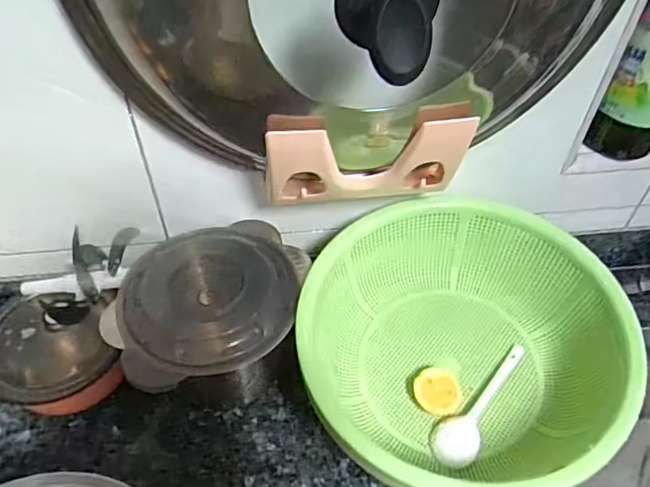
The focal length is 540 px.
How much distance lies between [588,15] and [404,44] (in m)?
0.216

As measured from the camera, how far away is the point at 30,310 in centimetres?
60.4

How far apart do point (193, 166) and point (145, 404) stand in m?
0.282

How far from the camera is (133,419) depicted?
616mm

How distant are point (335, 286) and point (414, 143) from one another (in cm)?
20.4

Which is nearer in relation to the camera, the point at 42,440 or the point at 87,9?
the point at 87,9

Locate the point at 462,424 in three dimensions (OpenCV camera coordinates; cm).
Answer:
(14.7, 19.3, 57.5)

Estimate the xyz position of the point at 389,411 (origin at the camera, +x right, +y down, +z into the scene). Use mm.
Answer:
(70, 183, 588)

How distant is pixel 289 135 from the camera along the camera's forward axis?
1.442 ft

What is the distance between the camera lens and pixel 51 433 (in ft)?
1.991

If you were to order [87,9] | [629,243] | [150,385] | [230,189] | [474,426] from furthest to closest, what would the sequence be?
[629,243] > [230,189] > [474,426] > [150,385] > [87,9]

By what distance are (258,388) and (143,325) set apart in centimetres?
17.6

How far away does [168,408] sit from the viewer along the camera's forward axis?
2.042ft

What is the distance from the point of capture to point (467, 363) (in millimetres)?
628

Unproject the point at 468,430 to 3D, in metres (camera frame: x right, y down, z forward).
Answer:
(0.151, 0.198, 0.572)

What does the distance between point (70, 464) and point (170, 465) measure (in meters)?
0.108

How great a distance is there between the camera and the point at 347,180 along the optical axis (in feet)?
1.703

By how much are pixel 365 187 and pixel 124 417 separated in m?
0.379

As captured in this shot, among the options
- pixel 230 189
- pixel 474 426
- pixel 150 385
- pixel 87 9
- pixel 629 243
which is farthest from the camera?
pixel 629 243

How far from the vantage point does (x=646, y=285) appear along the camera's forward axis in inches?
30.30

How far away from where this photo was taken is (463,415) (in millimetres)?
580

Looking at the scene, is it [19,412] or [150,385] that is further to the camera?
[19,412]

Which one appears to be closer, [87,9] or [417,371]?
[87,9]
